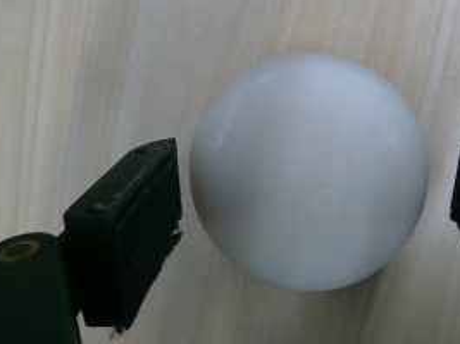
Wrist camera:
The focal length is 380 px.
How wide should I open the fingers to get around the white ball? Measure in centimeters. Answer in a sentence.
The span of the white ball from edge to edge is 6.1 cm.

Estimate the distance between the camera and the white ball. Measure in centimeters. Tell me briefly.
The white ball is at a depth of 9.6 cm.

